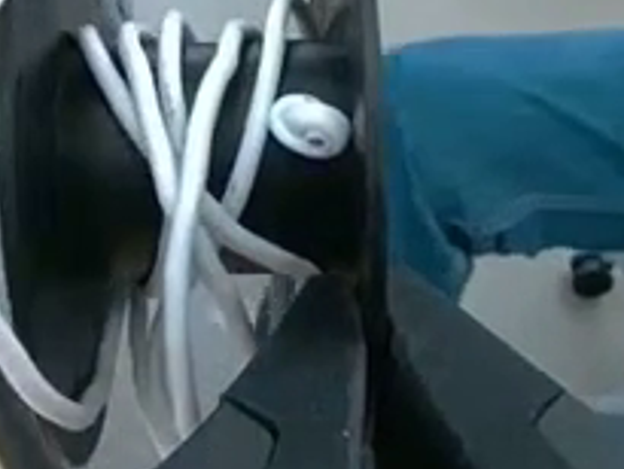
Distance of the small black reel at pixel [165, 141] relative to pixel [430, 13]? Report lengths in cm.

~184.3 centimetres

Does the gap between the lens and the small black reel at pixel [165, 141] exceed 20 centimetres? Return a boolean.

false

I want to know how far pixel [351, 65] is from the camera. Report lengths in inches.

4.5 inches, roughly.

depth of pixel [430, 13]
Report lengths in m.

About 1.895 metres.

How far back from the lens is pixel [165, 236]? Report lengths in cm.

It's 11.8 centimetres away.

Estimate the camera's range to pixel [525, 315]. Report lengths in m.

1.441 metres or so.

